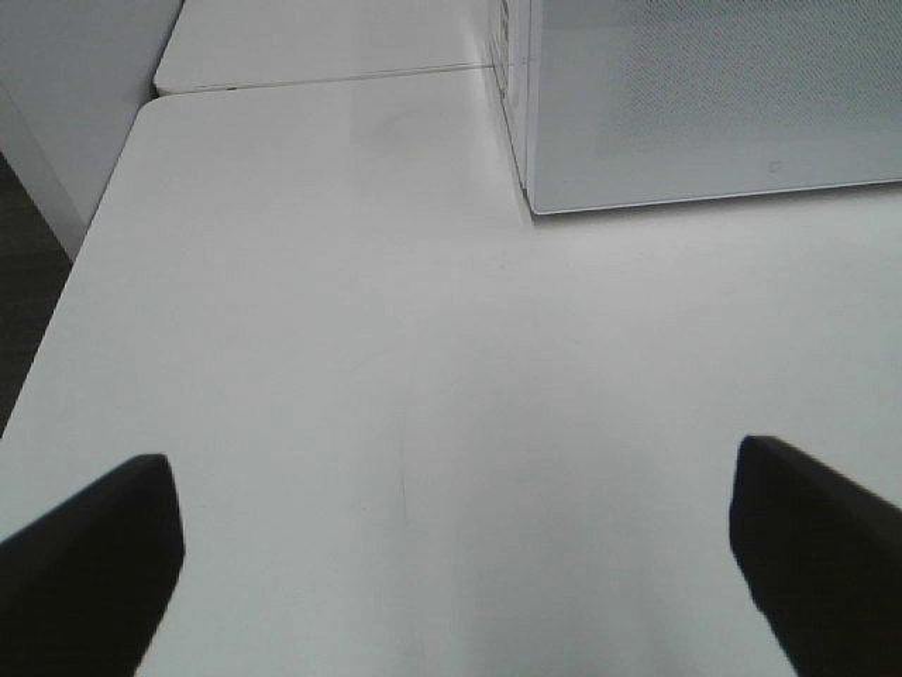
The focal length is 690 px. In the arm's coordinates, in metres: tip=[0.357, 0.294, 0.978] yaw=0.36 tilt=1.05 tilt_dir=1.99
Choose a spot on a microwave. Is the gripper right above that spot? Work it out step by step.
Microwave: at (705, 99)
Spot straight below the gripper: below the image
Gap right in the image ~ 0.160 m
Gap up in the image ~ 0.353 m
Image right, in the arm's axes = (cos(yaw), sin(yaw)) = (cos(0.36), sin(0.36)) = (0.936, 0.352)
Image up, in the arm's axes = (-sin(yaw), cos(yaw)) = (-0.352, 0.936)
Move = gap right * image right + gap up * image up = 0.160 * (0.936, 0.352) + 0.353 * (-0.352, 0.936) = (0.026, 0.387) m
Goal = tip + move = (0.357, 0.294) + (0.026, 0.387) = (0.383, 0.681) m
Distance to move = sqrt(0.026**2 + 0.387**2) = 0.388 m
Lined up (within 0.02 m)? 0.388 >= 0.02, so no
